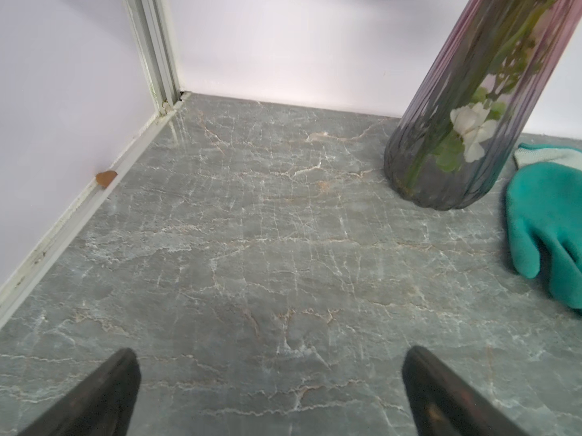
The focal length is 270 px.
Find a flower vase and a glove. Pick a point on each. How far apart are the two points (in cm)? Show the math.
Flower vase: pixel (451, 145), depth ≈ 23.3 cm
Glove: pixel (566, 208), depth ≈ 25.3 cm
Offset across the image ≈ 13.2 cm
Depth offset = 25.3 − 23.3 = 2.0 cm
Distance = √(offset across the image² + depth offset²) = √(13.2² + 2.0²) = 13.4 cm
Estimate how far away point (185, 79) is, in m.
0.45
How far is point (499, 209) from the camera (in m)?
0.27
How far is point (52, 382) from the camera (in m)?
0.18
